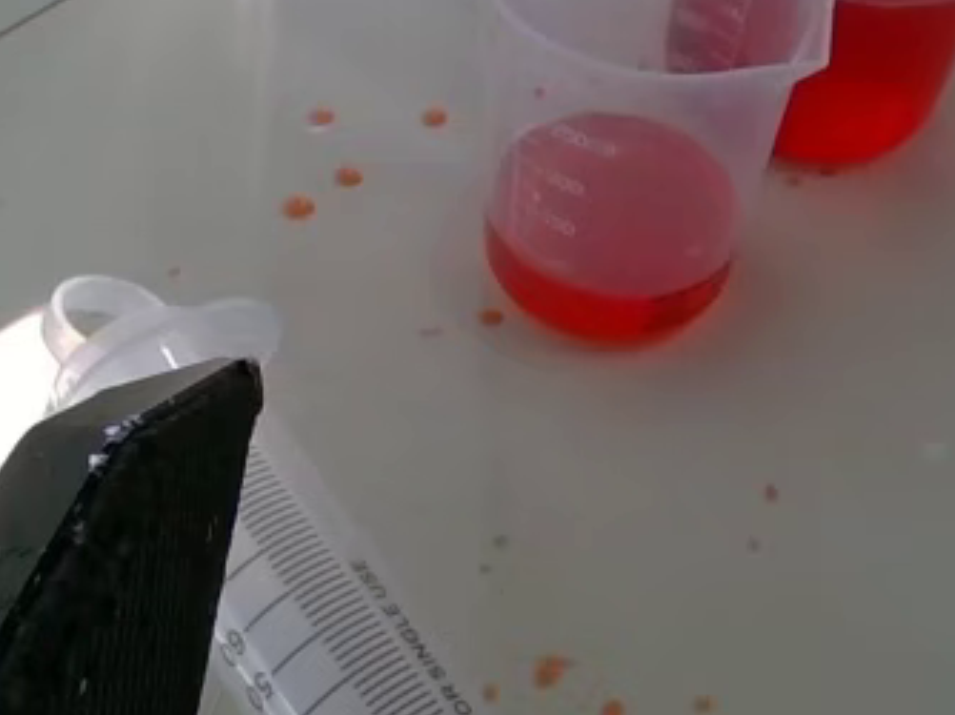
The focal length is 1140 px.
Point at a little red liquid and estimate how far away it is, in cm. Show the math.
Location: (613, 207)
Edge pixels: (487, 227), (733, 227)
Apparent size = 733 - 487 = 246 px
Real size ≈ 5.9 cm
Distance = focal length × real size / apparent size = 1140 × 5.9 / 246 = 27.3 cm
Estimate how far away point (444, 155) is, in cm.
32.2
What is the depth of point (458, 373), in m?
0.273
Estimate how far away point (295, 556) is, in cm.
20.5
